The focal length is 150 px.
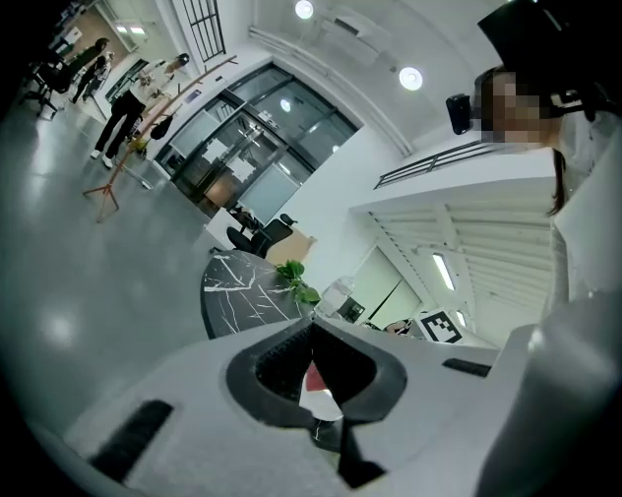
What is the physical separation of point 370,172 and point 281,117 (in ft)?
8.792

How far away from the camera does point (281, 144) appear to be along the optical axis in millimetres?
3155

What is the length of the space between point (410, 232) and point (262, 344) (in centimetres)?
359.0

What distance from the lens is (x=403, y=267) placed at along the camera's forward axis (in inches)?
158.38

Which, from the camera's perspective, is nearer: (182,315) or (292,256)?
(182,315)

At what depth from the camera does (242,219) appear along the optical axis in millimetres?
2537

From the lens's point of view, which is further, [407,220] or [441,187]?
[407,220]

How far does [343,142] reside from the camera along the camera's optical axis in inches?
135.87

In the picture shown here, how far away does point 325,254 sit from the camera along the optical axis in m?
3.435

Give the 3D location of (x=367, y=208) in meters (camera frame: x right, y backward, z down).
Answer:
(1.186, -2.945, -0.846)

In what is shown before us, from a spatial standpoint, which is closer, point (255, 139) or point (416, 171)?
point (416, 171)

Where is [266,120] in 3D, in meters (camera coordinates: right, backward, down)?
(-1.101, -2.884, -3.140)

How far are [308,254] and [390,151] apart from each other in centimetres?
364.3

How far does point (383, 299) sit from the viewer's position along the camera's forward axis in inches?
164.23

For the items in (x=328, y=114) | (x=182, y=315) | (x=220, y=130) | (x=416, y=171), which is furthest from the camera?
(x=328, y=114)

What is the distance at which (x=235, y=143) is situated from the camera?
2.893m

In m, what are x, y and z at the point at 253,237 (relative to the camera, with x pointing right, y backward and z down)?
(-0.882, -2.190, -0.165)

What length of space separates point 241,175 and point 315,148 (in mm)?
1941

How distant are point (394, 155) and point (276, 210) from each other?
3588mm

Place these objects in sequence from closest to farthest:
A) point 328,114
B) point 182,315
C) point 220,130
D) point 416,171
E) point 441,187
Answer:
point 182,315, point 441,187, point 416,171, point 220,130, point 328,114

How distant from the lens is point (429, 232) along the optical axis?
2.390 metres

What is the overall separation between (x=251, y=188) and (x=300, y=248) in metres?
1.824

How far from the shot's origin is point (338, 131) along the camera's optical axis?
3372mm
